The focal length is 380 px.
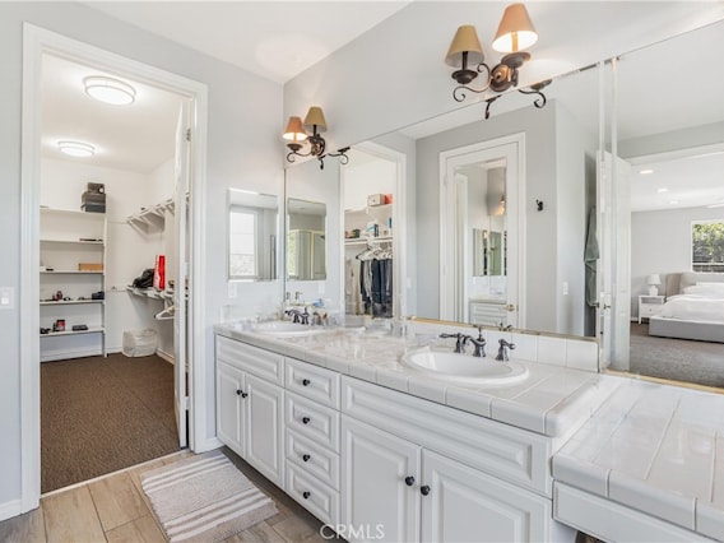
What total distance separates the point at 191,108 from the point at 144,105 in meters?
1.17

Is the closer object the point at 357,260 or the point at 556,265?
the point at 556,265

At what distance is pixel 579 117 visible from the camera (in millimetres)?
1535

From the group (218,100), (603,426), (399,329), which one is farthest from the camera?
(218,100)

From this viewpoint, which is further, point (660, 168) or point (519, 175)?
point (519, 175)

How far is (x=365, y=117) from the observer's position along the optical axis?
93.1 inches

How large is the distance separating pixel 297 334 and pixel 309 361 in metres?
0.50

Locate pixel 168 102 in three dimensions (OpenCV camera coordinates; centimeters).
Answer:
(-171, -149, 330)

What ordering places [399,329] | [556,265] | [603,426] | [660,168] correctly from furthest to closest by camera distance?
[399,329] → [556,265] → [660,168] → [603,426]

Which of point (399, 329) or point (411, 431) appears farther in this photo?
point (399, 329)

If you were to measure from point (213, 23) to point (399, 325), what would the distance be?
2.09 meters

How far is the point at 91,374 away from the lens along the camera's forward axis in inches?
168

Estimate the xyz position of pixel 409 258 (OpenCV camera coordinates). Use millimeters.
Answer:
(273, -77, 2169)

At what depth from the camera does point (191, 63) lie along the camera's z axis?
2463 mm

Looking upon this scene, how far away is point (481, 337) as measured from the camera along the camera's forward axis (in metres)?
1.69

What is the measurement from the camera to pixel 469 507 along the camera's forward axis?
3.84 ft

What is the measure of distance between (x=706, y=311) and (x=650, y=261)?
228 millimetres

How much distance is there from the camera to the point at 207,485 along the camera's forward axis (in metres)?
2.10

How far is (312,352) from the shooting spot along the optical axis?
1732mm

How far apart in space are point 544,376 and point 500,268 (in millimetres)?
555

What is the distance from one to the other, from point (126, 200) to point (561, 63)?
231 inches

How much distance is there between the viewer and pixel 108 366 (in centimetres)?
462

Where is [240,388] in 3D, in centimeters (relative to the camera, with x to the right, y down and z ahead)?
(-73, 70, 225)
